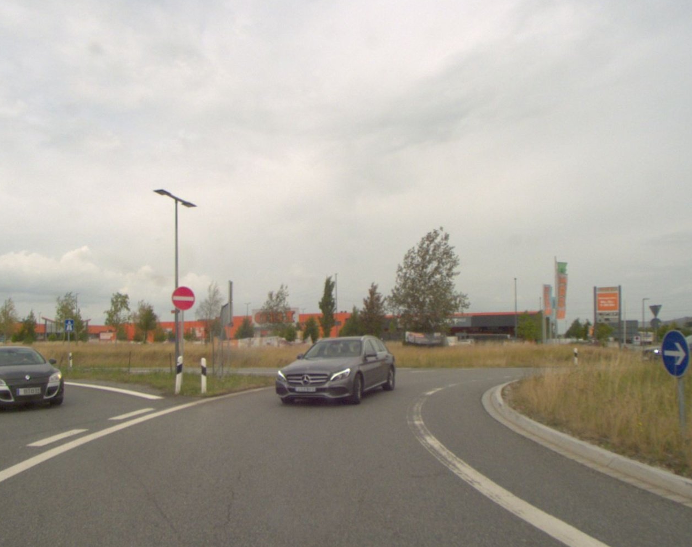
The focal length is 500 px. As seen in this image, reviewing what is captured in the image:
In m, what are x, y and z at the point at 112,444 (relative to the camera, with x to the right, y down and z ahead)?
(-3.65, 2.64, 7.22)

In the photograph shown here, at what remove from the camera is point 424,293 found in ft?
145

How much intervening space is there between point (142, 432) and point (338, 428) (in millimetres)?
3386

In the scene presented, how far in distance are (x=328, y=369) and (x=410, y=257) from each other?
35.0 m

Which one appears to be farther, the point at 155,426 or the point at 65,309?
the point at 65,309

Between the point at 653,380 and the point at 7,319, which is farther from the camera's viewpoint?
the point at 7,319

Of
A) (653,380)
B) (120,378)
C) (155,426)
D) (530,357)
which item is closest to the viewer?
(155,426)

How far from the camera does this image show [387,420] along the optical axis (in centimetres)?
903

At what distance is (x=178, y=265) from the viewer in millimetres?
19197

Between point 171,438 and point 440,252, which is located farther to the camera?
point 440,252

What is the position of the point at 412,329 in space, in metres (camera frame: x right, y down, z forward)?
(5.39, 4.84, 43.58)

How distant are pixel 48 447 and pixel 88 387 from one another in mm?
9682

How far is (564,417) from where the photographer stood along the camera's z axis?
816 cm

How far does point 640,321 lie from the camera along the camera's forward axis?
246 feet

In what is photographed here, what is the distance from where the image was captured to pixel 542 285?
75707 millimetres

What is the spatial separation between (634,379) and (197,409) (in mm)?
9601

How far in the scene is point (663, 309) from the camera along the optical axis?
3207 cm

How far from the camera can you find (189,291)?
1522cm

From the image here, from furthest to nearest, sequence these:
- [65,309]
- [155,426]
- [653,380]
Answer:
[65,309]
[653,380]
[155,426]

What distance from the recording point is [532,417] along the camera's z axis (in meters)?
8.65

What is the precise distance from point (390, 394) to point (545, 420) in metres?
5.38

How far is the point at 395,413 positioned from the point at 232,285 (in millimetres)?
8782

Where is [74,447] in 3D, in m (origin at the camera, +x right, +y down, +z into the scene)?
(-4.14, 2.62, 6.96)
